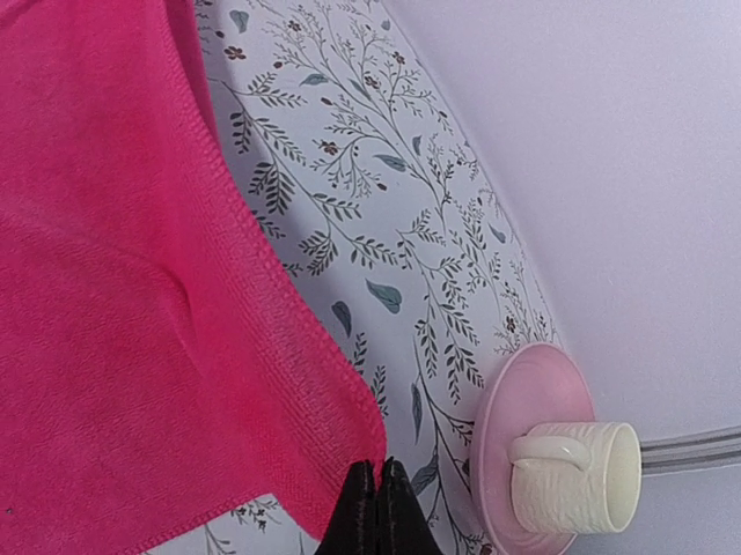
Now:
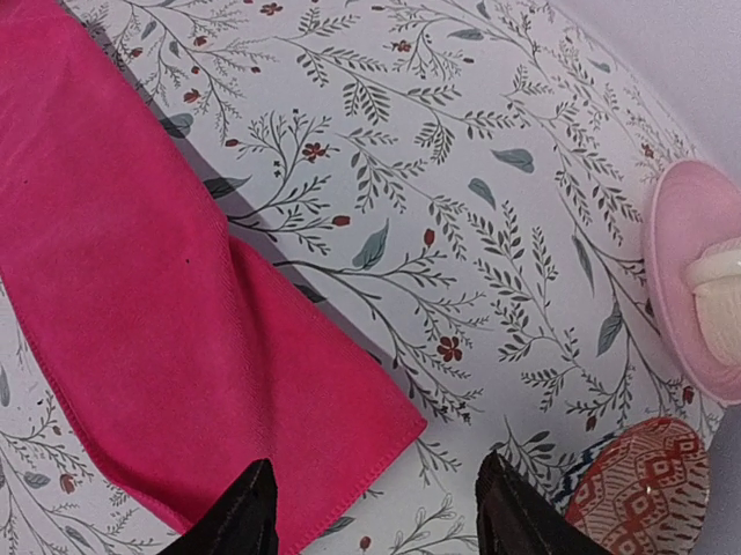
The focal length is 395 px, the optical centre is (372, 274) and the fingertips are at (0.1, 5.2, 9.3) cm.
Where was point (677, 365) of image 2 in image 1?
[481, 524]
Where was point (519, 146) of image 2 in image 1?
[393, 284]
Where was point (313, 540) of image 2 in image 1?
out of view
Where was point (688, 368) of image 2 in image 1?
[491, 527]
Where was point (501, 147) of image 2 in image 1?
[377, 280]
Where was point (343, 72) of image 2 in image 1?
[265, 147]
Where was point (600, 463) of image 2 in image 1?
out of view
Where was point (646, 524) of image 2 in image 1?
out of view
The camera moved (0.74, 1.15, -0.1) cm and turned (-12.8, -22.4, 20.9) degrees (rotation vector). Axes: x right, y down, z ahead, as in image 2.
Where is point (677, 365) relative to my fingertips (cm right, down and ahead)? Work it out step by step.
In image 1: (481, 524)
Lens distortion: too large to triangulate
Estimated depth ≈ 21.0 cm
Right of the camera ≈ 21.0 cm
Down from the camera ≈ 6.3 cm
Offset = (right, down, depth) − fingertips = (21.0, 6.3, 21.0) − (0.1, 5.2, 9.3) = (20.9, 1.1, 11.7) cm
Is that point where the fingertips would close? no
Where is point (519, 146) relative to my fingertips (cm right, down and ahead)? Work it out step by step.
In image 1: (393, 284)
Lens distortion: too large to triangulate
Estimated depth ≈ 24.6 cm
Right of the camera ≈ 10.0 cm
Down from the camera ≈ -8.7 cm
Offset = (right, down, depth) − fingertips = (10.0, -8.7, 24.6) − (0.1, 5.2, 9.3) = (9.9, -13.9, 15.3) cm
Is that point where the fingertips would close? no
